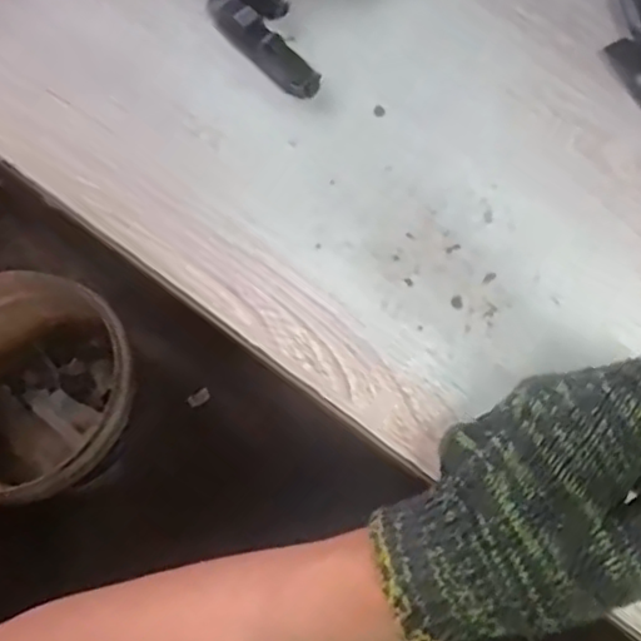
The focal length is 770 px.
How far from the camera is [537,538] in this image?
26.4cm

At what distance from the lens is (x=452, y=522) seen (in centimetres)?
29.0

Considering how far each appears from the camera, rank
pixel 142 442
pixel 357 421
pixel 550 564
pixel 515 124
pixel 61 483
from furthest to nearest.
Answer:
pixel 142 442
pixel 61 483
pixel 515 124
pixel 357 421
pixel 550 564

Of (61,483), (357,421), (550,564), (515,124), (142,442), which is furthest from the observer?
(142,442)

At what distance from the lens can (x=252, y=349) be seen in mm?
374

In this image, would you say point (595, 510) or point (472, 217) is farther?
point (472, 217)

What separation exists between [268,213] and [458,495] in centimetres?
17.7

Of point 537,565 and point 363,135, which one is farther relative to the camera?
point 363,135

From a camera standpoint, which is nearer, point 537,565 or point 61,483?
point 537,565

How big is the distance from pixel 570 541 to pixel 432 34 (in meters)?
0.285

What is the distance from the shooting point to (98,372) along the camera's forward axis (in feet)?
3.743

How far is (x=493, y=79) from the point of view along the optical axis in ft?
1.334

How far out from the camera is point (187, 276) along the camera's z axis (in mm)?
383

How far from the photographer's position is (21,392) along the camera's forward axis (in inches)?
43.27

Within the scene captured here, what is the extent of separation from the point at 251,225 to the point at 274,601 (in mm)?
180

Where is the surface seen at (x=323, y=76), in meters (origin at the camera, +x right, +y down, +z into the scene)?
(0.003, -0.129, 0.407)

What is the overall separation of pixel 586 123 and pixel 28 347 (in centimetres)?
87.0

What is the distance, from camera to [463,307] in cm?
37.0

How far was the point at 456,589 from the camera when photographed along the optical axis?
0.919 feet

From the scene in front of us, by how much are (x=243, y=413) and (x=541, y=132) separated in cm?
90.0

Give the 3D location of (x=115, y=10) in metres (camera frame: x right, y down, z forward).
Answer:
(-0.114, -0.175, 0.448)

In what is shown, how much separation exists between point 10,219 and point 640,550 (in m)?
1.198

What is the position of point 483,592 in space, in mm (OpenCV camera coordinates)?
(60, 99, 275)
